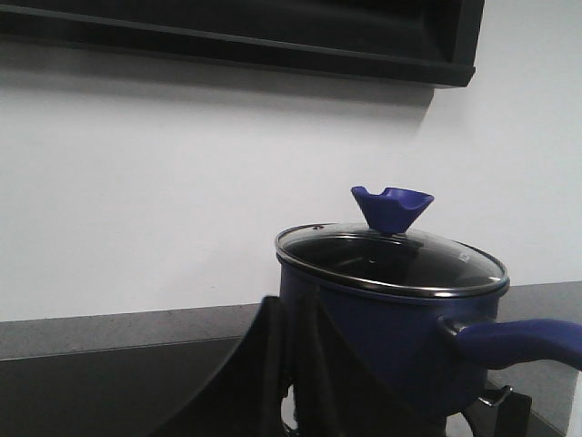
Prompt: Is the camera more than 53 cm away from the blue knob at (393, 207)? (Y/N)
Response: N.

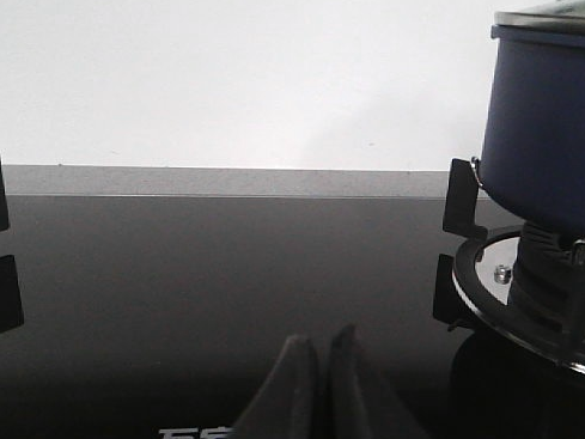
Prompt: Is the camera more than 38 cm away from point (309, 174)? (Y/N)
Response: Y.

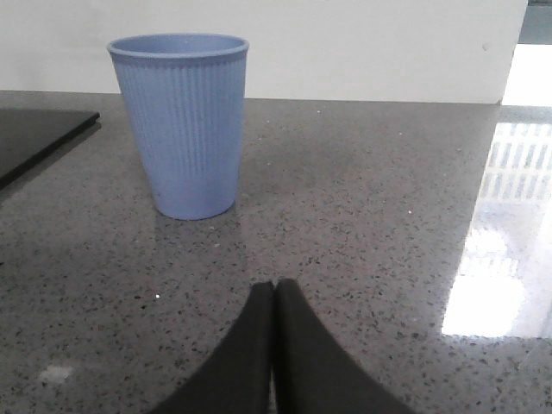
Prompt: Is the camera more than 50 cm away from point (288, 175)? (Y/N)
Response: N.

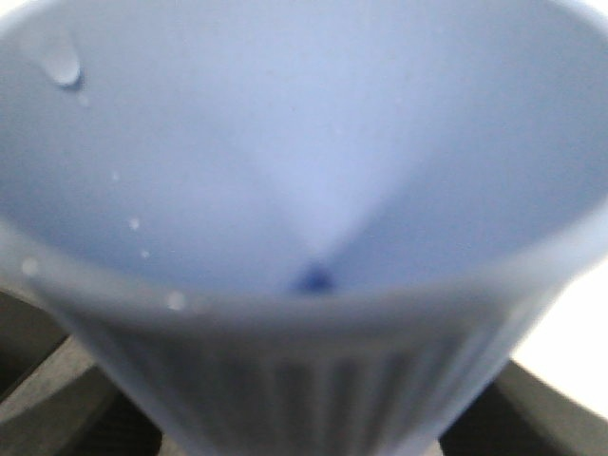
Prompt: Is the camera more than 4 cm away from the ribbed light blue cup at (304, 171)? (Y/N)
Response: Y.

